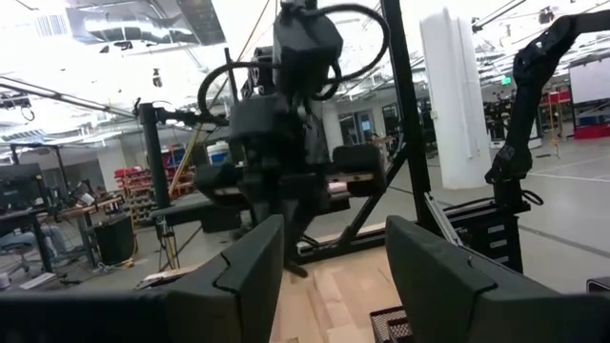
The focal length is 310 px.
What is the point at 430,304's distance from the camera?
0.248 ft

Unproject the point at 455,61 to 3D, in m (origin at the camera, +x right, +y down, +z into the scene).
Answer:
(1.520, -1.169, 3.158)

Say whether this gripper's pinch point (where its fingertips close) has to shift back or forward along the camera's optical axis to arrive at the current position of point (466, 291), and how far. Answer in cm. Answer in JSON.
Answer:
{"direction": "back", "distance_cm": 4.8}

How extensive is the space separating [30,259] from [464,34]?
17.049 feet

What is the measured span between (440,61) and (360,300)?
3355 millimetres

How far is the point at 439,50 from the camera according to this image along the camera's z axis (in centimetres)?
321.3

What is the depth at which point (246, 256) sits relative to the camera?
0.237 ft

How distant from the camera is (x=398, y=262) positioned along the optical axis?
0.305 ft

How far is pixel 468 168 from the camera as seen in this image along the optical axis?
332.6 cm

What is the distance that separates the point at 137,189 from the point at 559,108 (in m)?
5.614

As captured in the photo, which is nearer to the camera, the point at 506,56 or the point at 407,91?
the point at 407,91

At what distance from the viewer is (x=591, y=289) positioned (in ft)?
1.232

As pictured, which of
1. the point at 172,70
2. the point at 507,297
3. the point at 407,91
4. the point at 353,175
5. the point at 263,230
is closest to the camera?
the point at 507,297

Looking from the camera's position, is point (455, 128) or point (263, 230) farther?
point (455, 128)

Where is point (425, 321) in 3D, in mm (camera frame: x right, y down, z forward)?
(30, 37, 78)

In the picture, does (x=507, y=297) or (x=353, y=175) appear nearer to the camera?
(x=507, y=297)

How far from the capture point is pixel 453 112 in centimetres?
327.7

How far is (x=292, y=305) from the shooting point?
1.656 feet

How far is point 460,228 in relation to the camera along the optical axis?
0.743 meters

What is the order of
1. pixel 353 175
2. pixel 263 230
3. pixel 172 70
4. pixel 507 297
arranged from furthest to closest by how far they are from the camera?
1. pixel 172 70
2. pixel 353 175
3. pixel 263 230
4. pixel 507 297

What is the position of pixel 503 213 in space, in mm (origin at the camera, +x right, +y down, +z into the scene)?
(490, 98, 765)

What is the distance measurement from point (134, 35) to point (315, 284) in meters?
3.654

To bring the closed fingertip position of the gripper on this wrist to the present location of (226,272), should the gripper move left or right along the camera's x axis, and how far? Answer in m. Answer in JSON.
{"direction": "left", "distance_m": 0.027}

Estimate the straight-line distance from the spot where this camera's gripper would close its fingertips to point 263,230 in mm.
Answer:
30

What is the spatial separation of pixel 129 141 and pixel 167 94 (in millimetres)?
835

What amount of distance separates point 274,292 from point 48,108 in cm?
518.3

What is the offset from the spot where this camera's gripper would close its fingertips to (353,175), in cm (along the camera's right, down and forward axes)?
(3.1, -1.8, 16.7)
